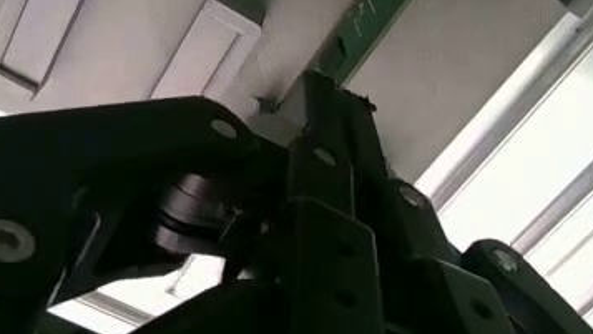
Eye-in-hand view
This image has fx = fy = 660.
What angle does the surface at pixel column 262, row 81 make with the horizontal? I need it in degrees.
0 degrees
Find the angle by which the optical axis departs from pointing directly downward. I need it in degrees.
33 degrees
